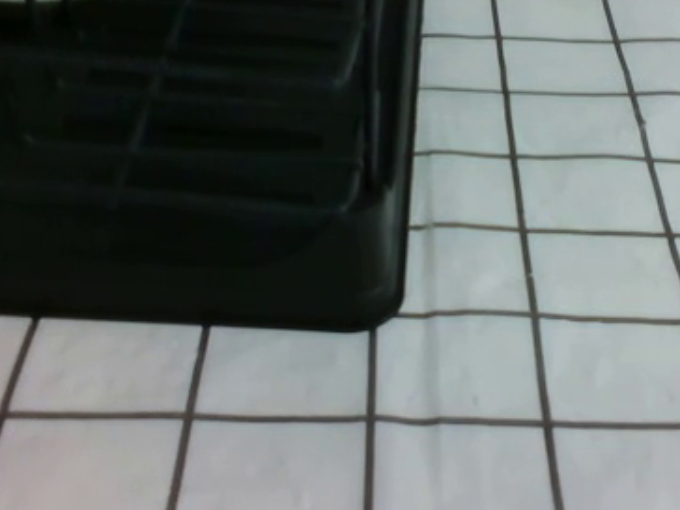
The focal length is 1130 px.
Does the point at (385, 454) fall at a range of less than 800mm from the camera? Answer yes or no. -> yes
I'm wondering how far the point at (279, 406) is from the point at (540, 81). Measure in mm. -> 194mm
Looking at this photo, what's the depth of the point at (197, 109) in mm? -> 409mm
